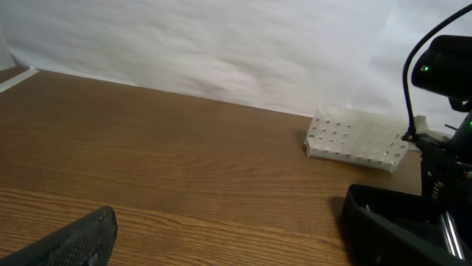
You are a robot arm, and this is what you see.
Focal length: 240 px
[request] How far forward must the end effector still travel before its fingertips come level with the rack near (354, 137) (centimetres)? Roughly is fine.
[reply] 35 centimetres ahead.
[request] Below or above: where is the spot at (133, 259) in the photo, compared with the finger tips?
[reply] In the photo, the spot at (133, 259) is below the finger tips.
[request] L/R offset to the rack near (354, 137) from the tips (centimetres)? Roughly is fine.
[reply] About 22 centimetres right.
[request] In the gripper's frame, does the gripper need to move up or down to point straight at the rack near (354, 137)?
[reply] You'd move down.
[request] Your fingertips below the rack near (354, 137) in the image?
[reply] Yes.
